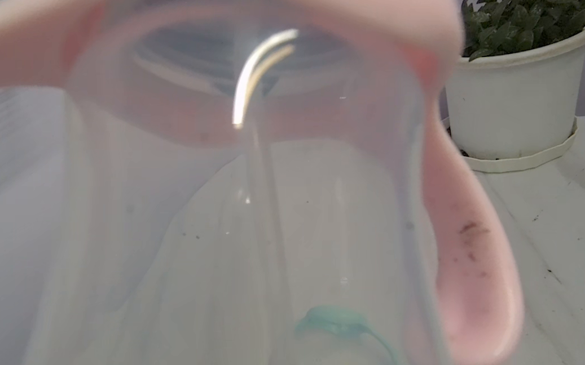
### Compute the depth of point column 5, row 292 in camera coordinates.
44.7 cm

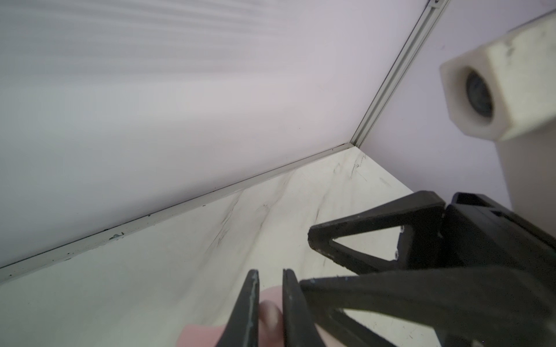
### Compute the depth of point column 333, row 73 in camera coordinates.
39.1 cm

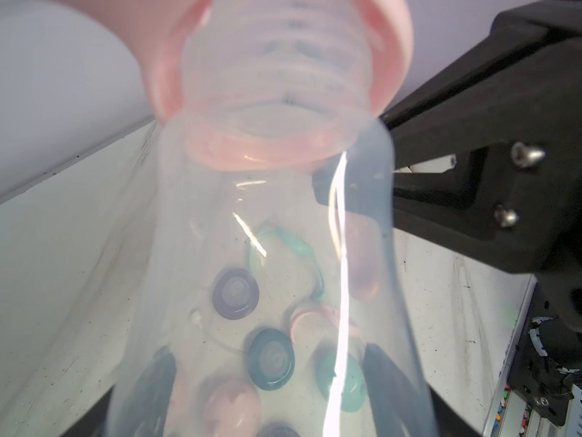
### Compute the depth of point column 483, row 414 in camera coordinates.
35.6 cm

